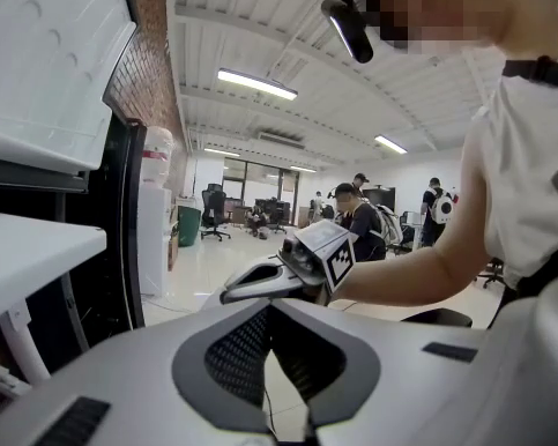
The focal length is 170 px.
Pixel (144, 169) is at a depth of 0.98 metres.
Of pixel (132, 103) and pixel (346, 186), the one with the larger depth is pixel (346, 186).
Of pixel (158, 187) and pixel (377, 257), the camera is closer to pixel (158, 187).
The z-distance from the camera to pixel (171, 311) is 1.02 metres.
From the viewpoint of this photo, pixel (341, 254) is 0.24 metres away.
